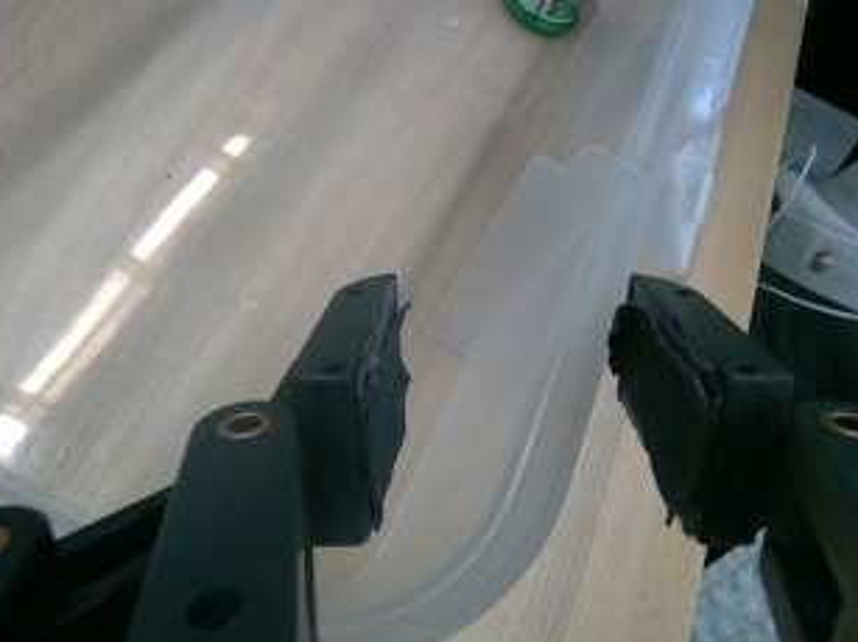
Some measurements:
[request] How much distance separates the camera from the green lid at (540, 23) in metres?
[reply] 0.273
